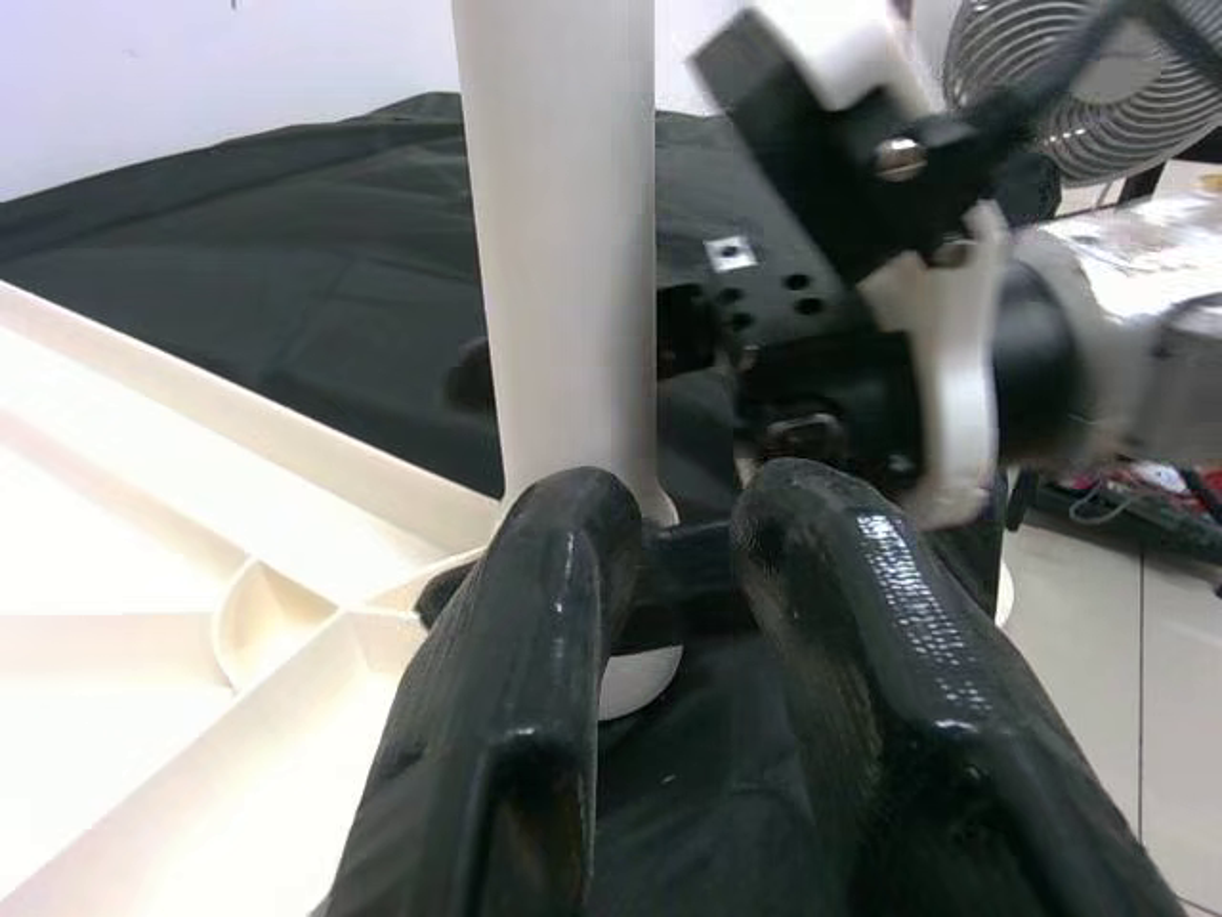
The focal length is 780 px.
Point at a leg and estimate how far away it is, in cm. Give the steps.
Position in the image: (564, 228)
Edges: (482, 265), (654, 257)
Apparent size = sqrt((654 - 482)^2 + (265 - 257)^2) = 172 px
Real size ≈ 3.3 cm
Distance = focal length * real size / apparent size = 780 * 3.3 / 172 = 15.0 cm
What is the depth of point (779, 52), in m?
0.119
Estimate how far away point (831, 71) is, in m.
0.118
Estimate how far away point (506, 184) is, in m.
0.136
